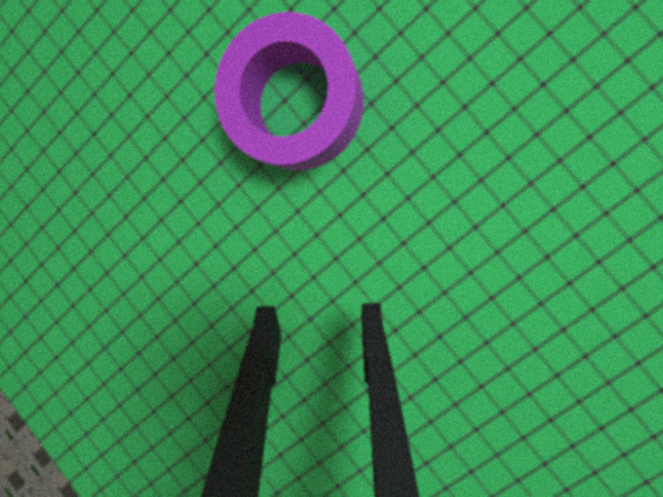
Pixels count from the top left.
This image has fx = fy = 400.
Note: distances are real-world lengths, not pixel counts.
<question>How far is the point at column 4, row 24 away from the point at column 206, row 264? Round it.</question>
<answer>0.14 metres.</answer>
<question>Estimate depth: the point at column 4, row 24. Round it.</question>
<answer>0.18 metres.</answer>
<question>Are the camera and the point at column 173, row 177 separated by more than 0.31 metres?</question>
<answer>Nope.</answer>
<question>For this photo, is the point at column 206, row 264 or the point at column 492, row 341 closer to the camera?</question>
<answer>The point at column 492, row 341.</answer>
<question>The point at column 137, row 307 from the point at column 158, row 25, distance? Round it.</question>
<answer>0.12 metres.</answer>
